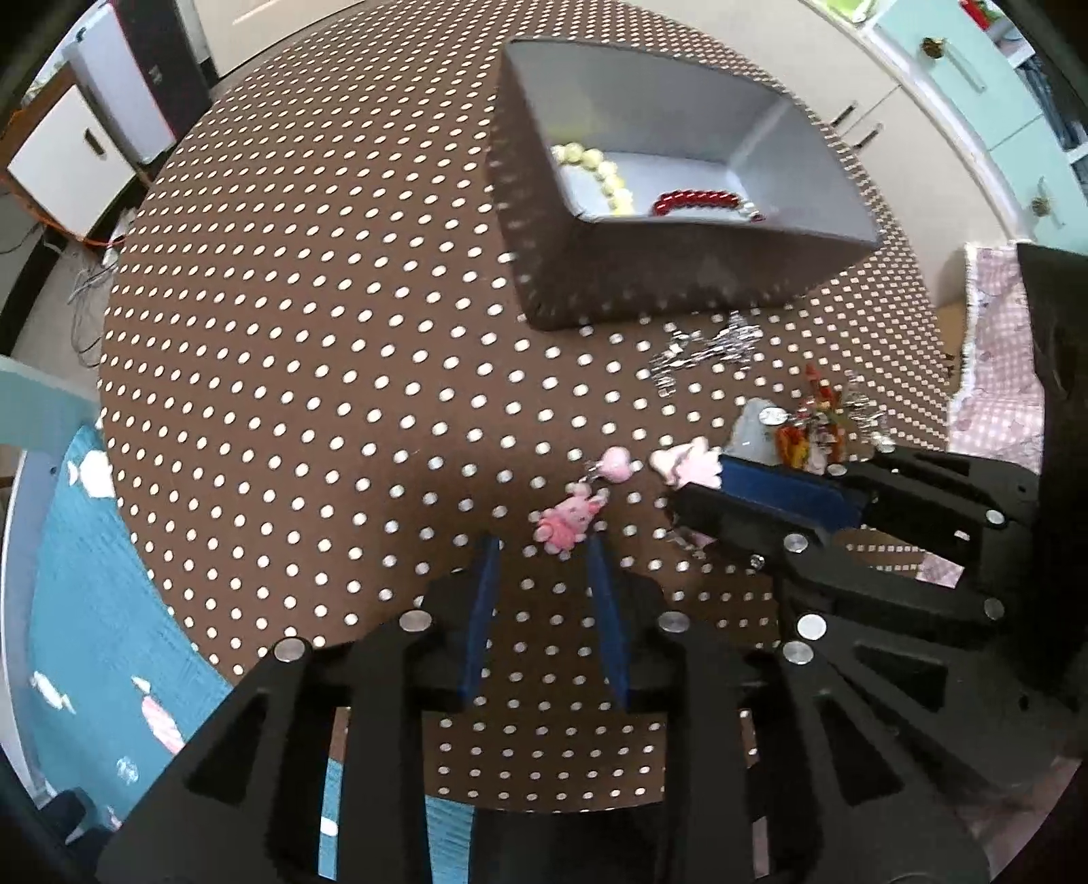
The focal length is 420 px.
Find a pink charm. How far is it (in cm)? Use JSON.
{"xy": [564, 523], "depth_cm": 11.9}
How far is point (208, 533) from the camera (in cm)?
9.3
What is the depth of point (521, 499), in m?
0.117
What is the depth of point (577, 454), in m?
0.122
